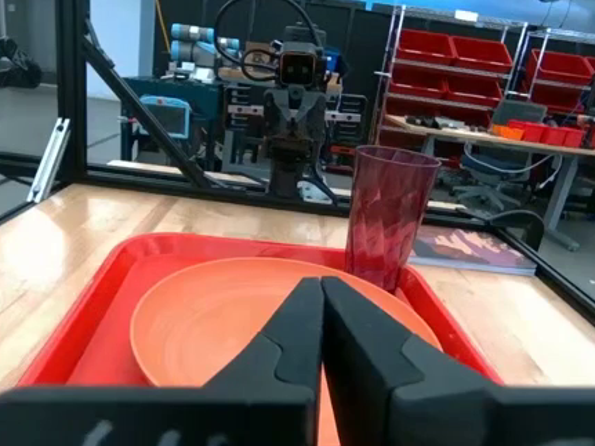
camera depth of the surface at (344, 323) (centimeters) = 8.0
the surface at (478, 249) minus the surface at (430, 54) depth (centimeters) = -298.9
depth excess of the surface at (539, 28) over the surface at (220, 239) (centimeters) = 327.5
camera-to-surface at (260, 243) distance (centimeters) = 53.9
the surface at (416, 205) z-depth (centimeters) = 44.7
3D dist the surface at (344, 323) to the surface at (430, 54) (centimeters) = 398.5
